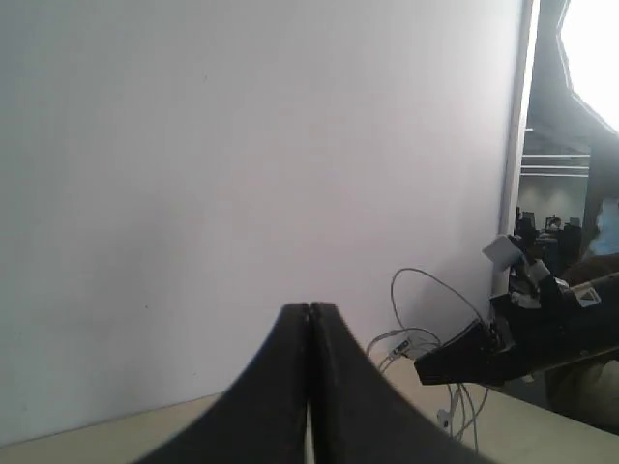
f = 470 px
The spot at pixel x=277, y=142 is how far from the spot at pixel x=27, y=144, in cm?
39.4 centimetres
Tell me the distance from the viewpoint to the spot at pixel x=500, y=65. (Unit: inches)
53.6 inches
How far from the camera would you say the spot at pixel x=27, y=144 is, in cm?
58.9 centimetres
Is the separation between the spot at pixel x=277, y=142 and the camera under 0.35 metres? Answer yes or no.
No
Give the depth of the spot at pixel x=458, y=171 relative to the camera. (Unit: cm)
129.4 centimetres
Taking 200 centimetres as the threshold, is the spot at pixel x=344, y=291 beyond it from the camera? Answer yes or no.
No
